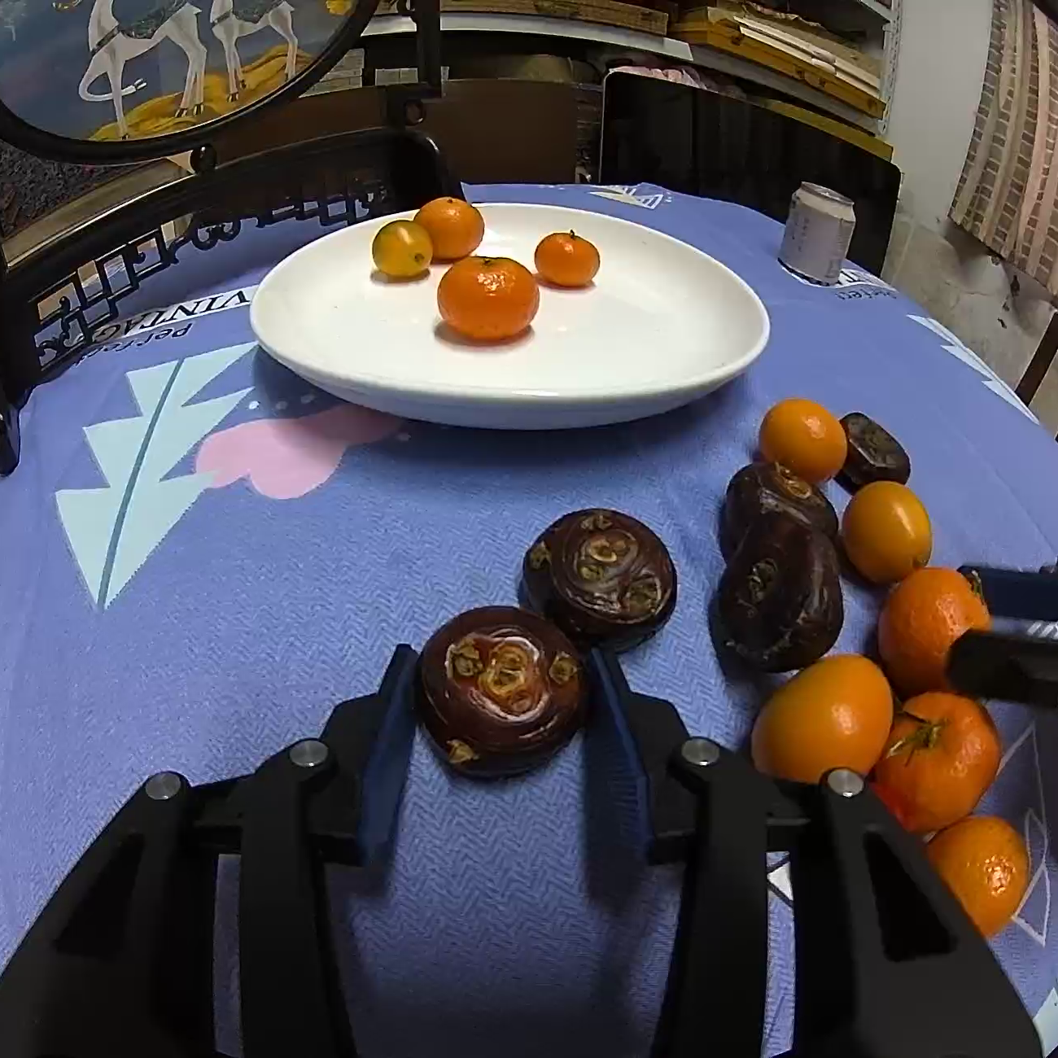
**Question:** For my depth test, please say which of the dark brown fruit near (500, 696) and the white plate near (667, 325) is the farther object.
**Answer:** white plate

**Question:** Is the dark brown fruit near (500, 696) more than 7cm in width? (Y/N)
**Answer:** N

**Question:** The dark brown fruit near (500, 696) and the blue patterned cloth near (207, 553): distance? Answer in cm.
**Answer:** 11.3

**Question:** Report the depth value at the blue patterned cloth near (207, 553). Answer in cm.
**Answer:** 14.7

